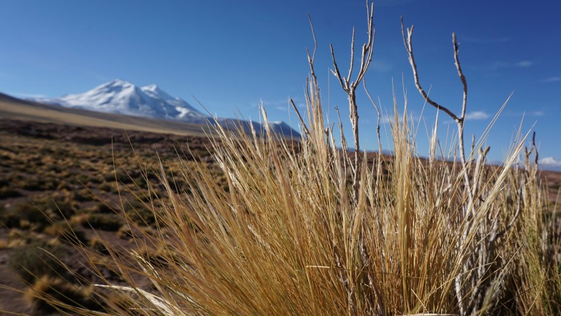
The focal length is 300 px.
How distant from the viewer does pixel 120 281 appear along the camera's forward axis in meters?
3.90

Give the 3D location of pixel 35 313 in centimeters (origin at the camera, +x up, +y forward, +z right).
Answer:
(-157, 301, -247)

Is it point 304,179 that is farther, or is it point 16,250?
point 16,250

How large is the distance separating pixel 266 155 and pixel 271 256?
1.34ft

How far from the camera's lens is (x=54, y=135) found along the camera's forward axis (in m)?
27.6

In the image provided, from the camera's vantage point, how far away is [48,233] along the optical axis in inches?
209

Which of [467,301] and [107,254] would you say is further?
[107,254]

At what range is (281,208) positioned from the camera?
77 centimetres

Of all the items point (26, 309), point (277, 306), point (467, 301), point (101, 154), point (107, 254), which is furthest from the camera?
point (101, 154)

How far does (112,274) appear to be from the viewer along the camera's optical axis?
3.98 m

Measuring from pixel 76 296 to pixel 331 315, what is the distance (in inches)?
151

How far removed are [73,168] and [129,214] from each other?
916 centimetres

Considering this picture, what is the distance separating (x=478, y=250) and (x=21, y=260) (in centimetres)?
506

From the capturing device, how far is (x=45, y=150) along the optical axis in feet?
58.6

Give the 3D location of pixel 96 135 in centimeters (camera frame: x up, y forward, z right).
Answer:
(223, 2952, -1821)

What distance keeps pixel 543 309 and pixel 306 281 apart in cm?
114

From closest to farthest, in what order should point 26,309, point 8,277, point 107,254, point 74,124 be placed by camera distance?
point 26,309
point 8,277
point 107,254
point 74,124

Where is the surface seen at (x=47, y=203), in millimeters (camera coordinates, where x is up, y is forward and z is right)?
(-1079, 7098, -5562)

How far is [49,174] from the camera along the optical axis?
10.9 metres

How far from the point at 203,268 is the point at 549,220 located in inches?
73.6

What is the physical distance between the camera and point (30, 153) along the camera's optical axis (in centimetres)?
1630

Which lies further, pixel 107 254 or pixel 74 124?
pixel 74 124

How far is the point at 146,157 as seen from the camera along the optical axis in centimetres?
1827
